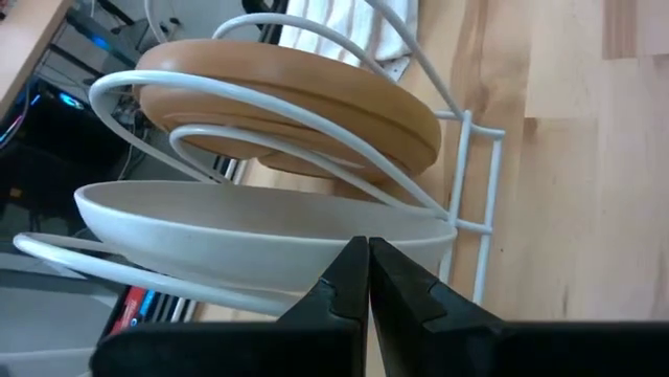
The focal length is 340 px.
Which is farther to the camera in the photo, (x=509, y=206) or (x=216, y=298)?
(x=509, y=206)

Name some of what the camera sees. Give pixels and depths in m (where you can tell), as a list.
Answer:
- small brown plate (313, 105): 0.134 m
- white plate (240, 226)

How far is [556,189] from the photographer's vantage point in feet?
0.72

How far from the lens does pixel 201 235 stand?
0.10 m

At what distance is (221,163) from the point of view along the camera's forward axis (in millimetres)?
354

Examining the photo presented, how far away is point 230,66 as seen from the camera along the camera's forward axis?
12.6 centimetres

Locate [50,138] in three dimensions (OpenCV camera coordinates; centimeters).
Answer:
(-154.1, -28.5, 179.8)

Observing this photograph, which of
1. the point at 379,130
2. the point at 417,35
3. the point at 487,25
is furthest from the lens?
the point at 417,35

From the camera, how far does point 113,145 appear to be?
2.09 meters

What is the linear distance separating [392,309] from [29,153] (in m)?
2.25

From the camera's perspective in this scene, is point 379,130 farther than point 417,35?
No

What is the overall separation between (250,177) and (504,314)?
25.8 centimetres

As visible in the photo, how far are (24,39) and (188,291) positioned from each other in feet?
5.86

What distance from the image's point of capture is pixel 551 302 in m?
0.20

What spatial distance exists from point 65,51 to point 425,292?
310.4 centimetres

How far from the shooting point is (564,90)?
238 millimetres

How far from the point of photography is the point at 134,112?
2.19 meters

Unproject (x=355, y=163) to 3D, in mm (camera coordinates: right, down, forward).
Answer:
(9, -14, 171)
